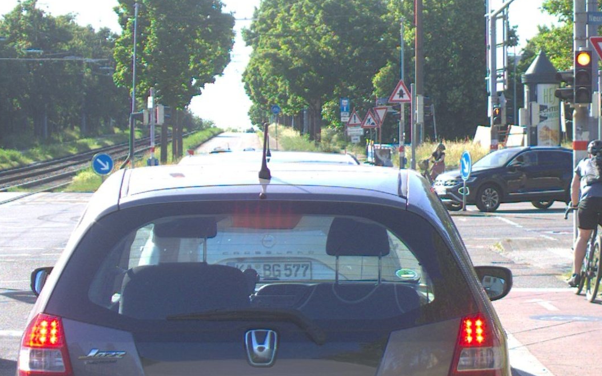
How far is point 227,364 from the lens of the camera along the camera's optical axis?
5.74 m

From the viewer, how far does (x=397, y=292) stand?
7.20 metres

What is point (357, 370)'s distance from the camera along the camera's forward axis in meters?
5.75

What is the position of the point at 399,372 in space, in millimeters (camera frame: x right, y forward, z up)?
(320, 6320, -591)

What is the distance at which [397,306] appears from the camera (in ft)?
23.7

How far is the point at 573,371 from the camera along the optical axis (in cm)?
1431

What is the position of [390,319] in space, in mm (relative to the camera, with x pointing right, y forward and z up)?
(331, 7258, -483)

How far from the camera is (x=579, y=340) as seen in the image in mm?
16516

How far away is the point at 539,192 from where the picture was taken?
4721 centimetres

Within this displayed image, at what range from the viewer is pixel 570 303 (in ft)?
66.9

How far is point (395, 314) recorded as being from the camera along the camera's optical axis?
7.22 meters

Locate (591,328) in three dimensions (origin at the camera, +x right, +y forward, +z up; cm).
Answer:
(262, 1760, -126)
